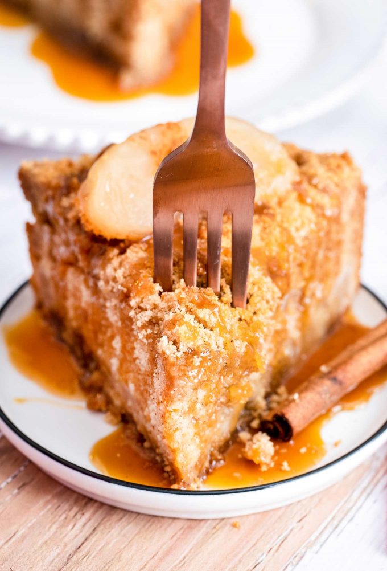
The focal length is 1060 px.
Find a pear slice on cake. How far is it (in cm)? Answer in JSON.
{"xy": [139, 166], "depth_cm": 27.0}
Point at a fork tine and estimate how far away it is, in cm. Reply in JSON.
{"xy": [241, 255], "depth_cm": 25.6}
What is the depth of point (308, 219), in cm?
28.9
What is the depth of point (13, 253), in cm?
36.9
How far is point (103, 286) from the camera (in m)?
0.277
